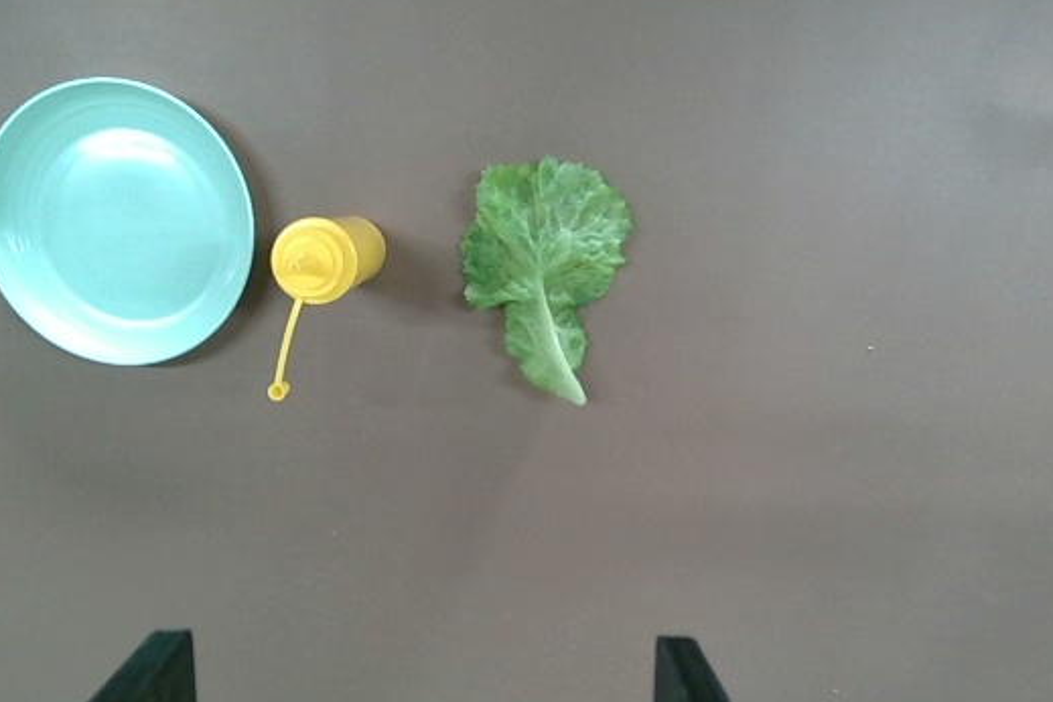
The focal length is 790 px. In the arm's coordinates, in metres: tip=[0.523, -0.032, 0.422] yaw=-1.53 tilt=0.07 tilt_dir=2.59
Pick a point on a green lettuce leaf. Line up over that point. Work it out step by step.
Green lettuce leaf: pixel (548, 232)
Going straight down, the gripper lands at: (487, 347)
Gap right in the image ~ 0.044 m
Gap up in the image ~ 0.084 m
Image right, in the arm's axes = (cos(yaw), sin(yaw)) = (cos(-1.53), sin(-1.53)) = (0.041, -0.999)
Image up, in the arm's axes = (-sin(yaw), cos(yaw)) = (0.999, 0.041)
Move = gap right * image right + gap up * image up = 0.044 * (0.041, -0.999) + 0.084 * (0.999, 0.041) = (0.086, -0.041) m
Target = tip + move = (0.523, -0.032) + (0.086, -0.041) = (0.609, -0.073) m
Distance to move = sqrt(0.086**2 + (-0.041)**2) = 0.095 m
Already lined up (within 0.02 m)? 0.095 >= 0.02, so no
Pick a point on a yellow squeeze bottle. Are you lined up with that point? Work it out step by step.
Yellow squeeze bottle: pixel (323, 254)
Going straight down, the gripper lands at: (487, 347)
Gap right in the image ~ -0.083 m
Gap up in the image ~ 0.074 m
Image right, in the arm's axes = (cos(yaw), sin(yaw)) = (cos(-1.53), sin(-1.53)) = (0.041, -0.999)
Image up, in the arm's axes = (-sin(yaw), cos(yaw)) = (0.999, 0.041)
Move = gap right * image right + gap up * image up = -0.083 * (0.041, -0.999) + 0.074 * (0.999, 0.041) = (0.071, 0.086) m
Target = tip + move = (0.523, -0.032) + (0.071, 0.086) = (0.594, 0.054) m
Distance to move = sqrt(0.071**2 + 0.086**2) = 0.112 m
Lined up (within 0.02 m)? 0.112 >= 0.02, so no
